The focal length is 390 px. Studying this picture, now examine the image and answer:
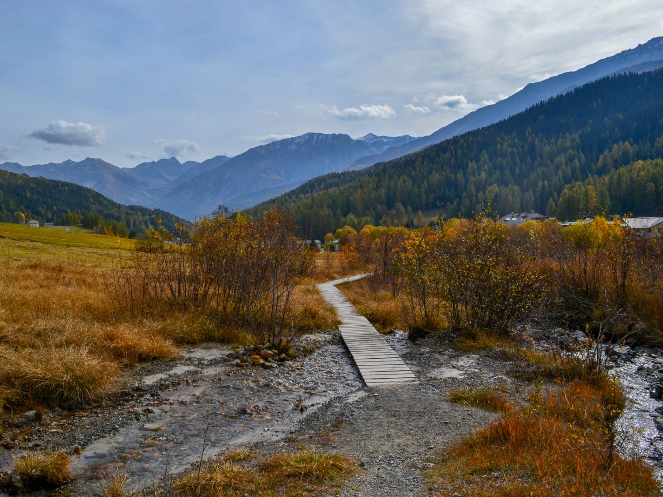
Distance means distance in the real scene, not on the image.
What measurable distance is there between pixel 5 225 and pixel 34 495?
55.6 metres

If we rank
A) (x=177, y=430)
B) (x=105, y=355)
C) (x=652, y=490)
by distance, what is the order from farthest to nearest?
(x=105, y=355) > (x=177, y=430) > (x=652, y=490)

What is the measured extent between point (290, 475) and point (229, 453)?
1.10 meters

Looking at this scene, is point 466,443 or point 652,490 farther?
point 466,443

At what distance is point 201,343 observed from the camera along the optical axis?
1002cm

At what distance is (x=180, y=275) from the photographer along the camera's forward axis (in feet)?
37.3

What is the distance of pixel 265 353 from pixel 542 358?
20.7 feet

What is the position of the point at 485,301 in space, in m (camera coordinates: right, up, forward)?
(4.12, -1.42, 10.34)

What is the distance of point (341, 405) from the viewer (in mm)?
6977

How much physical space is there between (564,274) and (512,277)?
435 centimetres

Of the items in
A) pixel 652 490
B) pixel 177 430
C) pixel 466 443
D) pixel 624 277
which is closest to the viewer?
pixel 652 490

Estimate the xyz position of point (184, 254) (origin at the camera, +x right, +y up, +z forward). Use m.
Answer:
(-4.48, -0.19, 11.76)

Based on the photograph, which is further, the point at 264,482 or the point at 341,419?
the point at 341,419

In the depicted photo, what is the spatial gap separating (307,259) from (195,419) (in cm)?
1555

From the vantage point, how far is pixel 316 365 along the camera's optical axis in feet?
31.3

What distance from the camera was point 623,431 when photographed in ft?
15.3

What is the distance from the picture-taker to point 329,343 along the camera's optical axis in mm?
11531

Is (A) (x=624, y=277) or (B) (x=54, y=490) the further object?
(A) (x=624, y=277)

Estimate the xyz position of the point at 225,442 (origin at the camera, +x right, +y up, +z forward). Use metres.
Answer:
(-1.54, -2.82, 5.61)

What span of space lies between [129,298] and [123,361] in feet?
12.3

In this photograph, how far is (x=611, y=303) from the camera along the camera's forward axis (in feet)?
37.7

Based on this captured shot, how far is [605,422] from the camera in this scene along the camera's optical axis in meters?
4.73

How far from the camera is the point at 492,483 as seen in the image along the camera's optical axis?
3.88 meters
